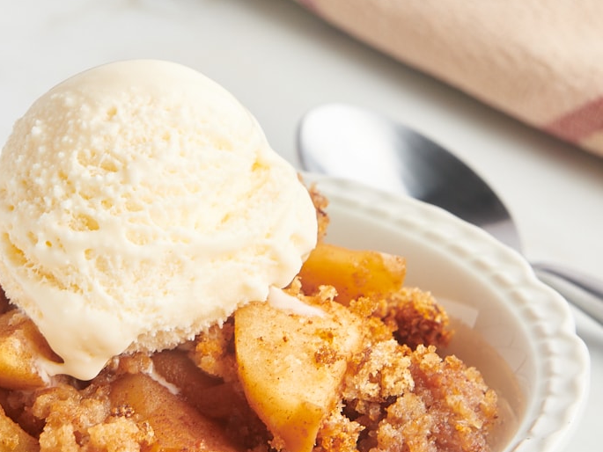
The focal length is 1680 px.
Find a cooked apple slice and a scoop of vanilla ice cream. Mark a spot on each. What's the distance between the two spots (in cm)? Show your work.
Cooked apple slice: at (294, 364), depth ≈ 29.1 cm
Scoop of vanilla ice cream: at (142, 211), depth ≈ 30.0 cm
Gap in the image plane ≈ 3.8 cm
Depth gap = 30.0 - 29.1 = 0.9 cm
Distance = √(gap in the image plane² + depth gap²) = √(3.8² + 0.9²) = 3.9 cm
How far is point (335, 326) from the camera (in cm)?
30.4
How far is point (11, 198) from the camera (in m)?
0.305
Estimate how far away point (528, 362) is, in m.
0.313
